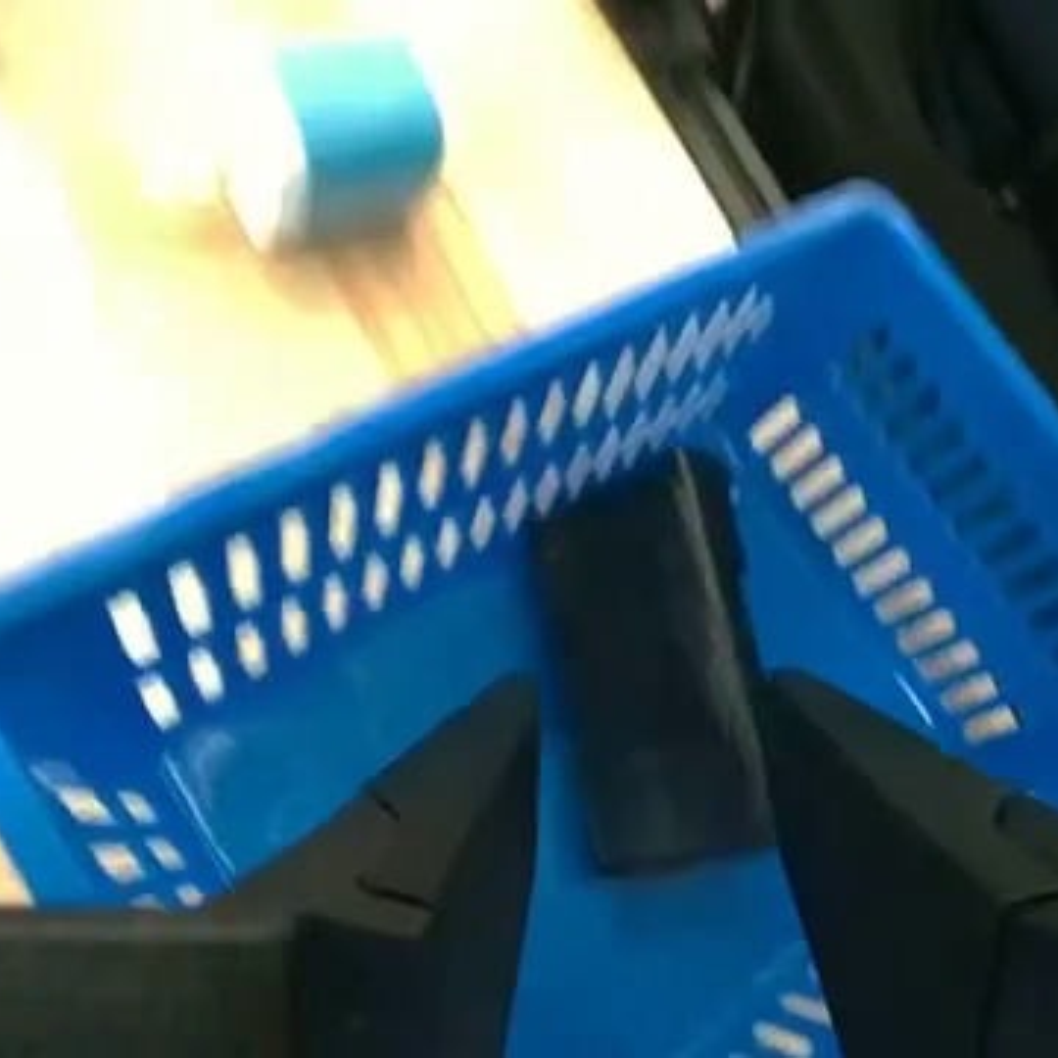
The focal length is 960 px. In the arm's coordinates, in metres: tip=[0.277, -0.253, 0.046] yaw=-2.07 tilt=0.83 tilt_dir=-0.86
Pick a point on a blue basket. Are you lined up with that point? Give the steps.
Blue basket: at (362, 530)
Where the gripper would land if it went straight down: (512, 782)
Gap right in the image ~ -0.033 m
Gap up in the image ~ 0.024 m
Image right, in the arm's axes = (cos(yaw), sin(yaw)) = (cos(-2.07), sin(-2.07)) = (-0.479, -0.878)
Image up, in the arm's axes = (-sin(yaw), cos(yaw)) = (0.878, -0.479)
Move = gap right * image right + gap up * image up = -0.033 * (-0.479, -0.878) + 0.024 * (0.878, -0.479) = (0.037, 0.017) m
New position = tip + move = (0.277, -0.253) + (0.037, 0.017) = (0.314, -0.236) m
Length of the move = sqrt(0.037**2 + 0.017**2) = 0.041 m
Lined up (within 0.02 m)? 0.041 >= 0.02, so no
